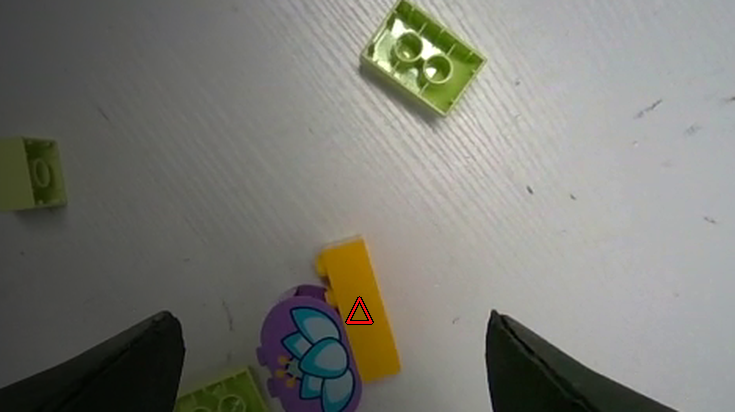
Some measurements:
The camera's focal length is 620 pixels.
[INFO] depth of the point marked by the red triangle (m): 0.276
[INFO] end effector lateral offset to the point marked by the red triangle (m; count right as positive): 0.006
